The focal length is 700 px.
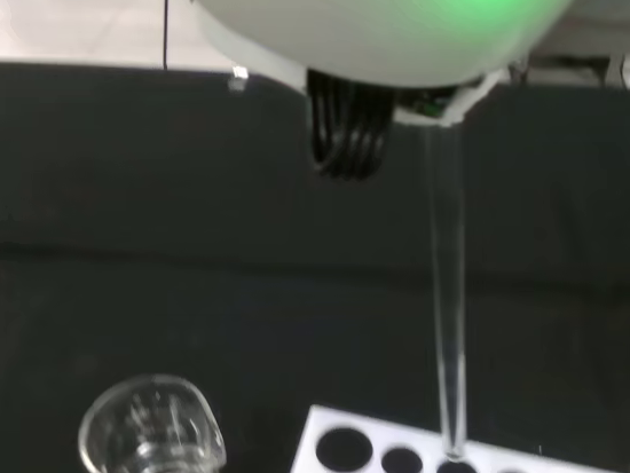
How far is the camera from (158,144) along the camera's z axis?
0.729 m

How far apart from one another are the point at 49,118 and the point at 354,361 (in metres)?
0.459

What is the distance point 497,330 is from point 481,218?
0.443 feet

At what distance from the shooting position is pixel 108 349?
0.526 m

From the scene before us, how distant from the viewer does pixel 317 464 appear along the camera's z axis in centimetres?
36.0

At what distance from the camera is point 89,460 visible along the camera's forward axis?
352 millimetres

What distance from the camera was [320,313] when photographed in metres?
0.554

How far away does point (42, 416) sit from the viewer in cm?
48.3

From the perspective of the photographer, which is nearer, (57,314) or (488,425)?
(488,425)

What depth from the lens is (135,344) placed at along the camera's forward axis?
0.531 metres

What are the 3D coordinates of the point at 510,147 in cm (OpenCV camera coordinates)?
(20.2, -9.2, 72.6)

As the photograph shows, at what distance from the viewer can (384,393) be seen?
497 millimetres

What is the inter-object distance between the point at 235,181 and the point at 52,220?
0.560ft

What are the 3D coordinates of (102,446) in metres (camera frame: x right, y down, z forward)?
(-0.113, 0.112, 0.376)

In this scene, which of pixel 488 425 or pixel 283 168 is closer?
pixel 488 425

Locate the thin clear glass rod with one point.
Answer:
(447,300)

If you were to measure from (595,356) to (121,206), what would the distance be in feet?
1.395

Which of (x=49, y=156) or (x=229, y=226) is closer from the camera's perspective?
(x=229, y=226)
